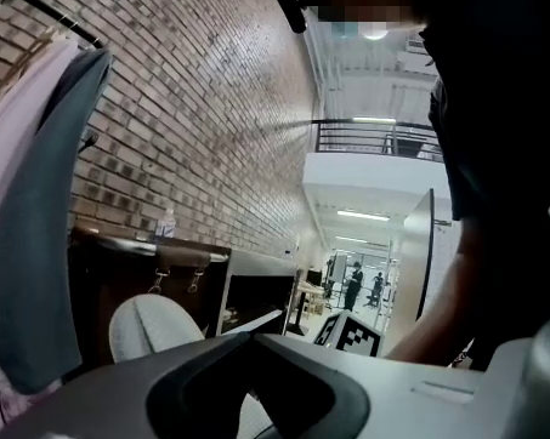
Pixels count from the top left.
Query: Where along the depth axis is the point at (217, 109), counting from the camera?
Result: 106.1 cm
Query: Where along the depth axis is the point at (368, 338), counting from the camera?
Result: 17.4 cm
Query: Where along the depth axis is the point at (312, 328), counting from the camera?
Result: 322.6 cm
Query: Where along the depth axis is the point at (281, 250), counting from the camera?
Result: 258.8 cm
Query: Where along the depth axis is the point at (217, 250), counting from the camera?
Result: 50.8 cm
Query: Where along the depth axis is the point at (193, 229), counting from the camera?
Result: 96.2 cm
